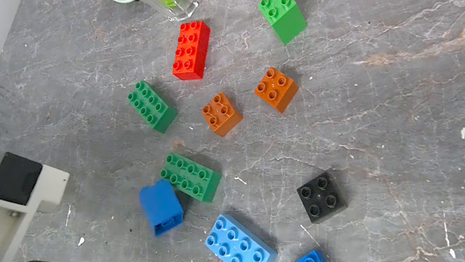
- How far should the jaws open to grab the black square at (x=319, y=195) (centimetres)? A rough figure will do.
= 3
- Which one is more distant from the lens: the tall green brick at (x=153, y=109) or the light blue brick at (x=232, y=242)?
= tall green brick
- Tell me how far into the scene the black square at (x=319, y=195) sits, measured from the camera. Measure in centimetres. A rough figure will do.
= 27
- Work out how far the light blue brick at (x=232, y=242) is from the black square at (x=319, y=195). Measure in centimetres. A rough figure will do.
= 9
